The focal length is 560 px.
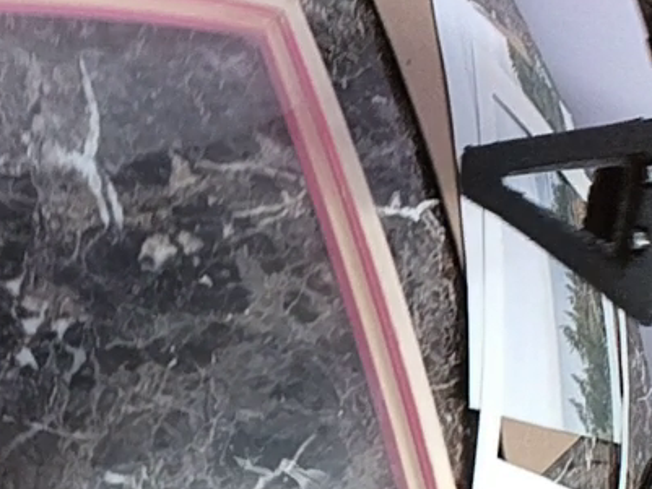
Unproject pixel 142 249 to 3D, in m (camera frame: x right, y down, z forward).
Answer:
(-0.066, 0.001, 0.193)

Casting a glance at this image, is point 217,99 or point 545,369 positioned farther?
point 545,369

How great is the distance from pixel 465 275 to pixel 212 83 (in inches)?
7.37

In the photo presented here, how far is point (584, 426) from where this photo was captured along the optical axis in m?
0.414

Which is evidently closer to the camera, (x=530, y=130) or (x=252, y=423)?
(x=252, y=423)

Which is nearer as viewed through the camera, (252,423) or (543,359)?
(252,423)

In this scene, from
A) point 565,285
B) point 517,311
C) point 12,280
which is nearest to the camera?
point 12,280

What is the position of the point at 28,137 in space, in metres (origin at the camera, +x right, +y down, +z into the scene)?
(-0.102, -0.039, 0.173)

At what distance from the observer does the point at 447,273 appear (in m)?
0.330

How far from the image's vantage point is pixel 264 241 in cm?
23.4

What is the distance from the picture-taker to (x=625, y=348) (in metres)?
0.539

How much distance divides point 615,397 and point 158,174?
476mm

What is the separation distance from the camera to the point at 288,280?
0.238m

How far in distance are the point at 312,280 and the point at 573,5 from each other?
680 millimetres

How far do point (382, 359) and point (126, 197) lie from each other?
0.451ft

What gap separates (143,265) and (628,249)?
0.164 m

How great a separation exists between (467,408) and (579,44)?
0.612m

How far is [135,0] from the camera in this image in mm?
213

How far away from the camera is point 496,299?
1.155 ft

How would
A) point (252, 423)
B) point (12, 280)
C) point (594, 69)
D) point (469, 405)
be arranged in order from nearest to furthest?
point (12, 280) → point (252, 423) → point (469, 405) → point (594, 69)

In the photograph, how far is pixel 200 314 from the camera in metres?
0.202

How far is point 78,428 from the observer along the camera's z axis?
156 mm

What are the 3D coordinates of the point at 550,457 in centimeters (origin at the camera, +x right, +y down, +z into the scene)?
(16.3, 14.7, 35.6)
